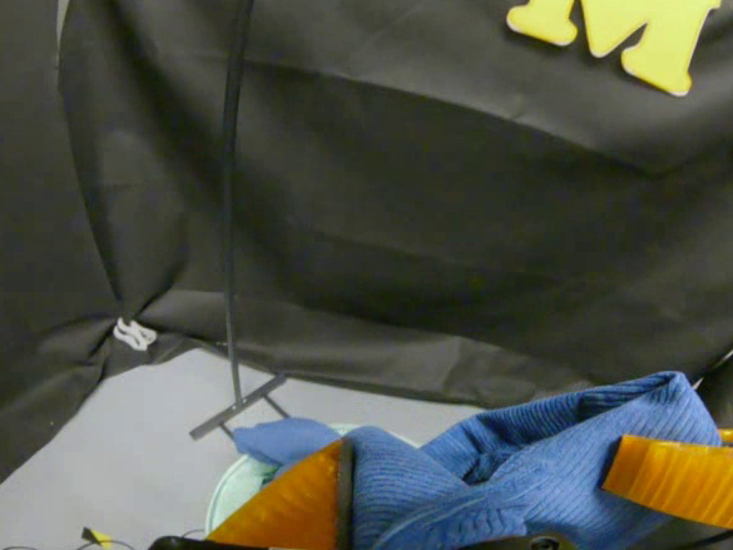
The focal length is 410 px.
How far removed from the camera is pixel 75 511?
0.646 meters

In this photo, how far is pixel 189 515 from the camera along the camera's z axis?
72.5 centimetres

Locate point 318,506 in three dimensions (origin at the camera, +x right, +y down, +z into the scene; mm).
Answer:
(-13, 72, 92)

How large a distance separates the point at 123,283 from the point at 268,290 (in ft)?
1.270

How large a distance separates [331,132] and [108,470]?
41.44 inches

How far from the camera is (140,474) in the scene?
78.1cm

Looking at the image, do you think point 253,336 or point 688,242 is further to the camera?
point 253,336

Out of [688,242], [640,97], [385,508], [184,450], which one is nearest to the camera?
[385,508]

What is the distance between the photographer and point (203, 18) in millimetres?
465

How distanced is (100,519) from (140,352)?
1.862ft

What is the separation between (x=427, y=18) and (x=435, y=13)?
0.014 m

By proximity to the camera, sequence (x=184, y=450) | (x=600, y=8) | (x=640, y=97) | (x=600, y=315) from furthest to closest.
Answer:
(x=184, y=450) > (x=600, y=315) > (x=640, y=97) > (x=600, y=8)

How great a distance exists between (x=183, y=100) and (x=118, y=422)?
0.929 meters

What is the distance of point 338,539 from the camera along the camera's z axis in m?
0.076

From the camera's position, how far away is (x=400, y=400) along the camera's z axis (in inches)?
39.80

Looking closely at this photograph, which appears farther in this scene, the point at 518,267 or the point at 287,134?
the point at 518,267

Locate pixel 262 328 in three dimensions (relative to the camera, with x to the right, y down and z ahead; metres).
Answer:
(-0.264, 0.156, 0.985)

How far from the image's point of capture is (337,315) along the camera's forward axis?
927mm

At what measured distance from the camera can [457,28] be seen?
0.436 metres

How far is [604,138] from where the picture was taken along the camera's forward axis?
1.623ft

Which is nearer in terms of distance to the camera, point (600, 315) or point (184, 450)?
point (600, 315)

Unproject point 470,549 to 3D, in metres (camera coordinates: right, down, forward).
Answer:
(0.023, 0.068, 0.066)

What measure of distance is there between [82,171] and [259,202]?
1.324ft
